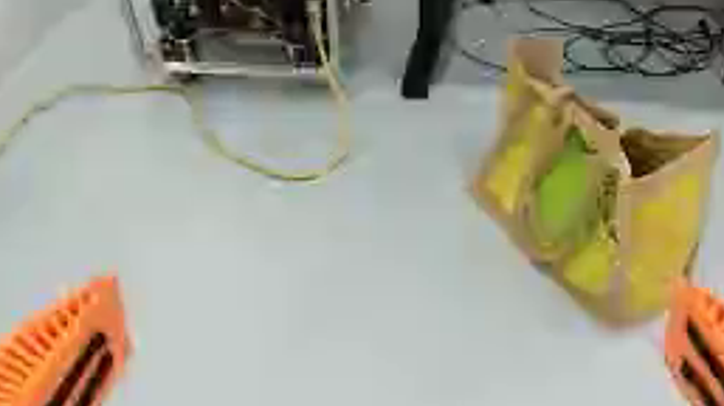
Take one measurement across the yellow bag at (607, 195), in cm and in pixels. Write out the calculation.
Physical span ≈ 42.9 cm
Endpoints: (499, 129), (694, 248)
Span in pixels = √((694 - 499)² + (248 - 129)²) = 228 px
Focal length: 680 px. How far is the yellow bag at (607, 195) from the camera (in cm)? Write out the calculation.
Depth = focal length · physical span / span in pixels = 680 · 42.9 / 228 = 127.9 cm
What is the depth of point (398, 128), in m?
1.60
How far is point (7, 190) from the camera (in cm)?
145.0
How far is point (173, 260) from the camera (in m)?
1.30
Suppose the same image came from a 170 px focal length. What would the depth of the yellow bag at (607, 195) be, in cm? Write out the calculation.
Depth = focal length · physical span / span in pixels = 170 · 42.9 / 228 = 32.0 cm
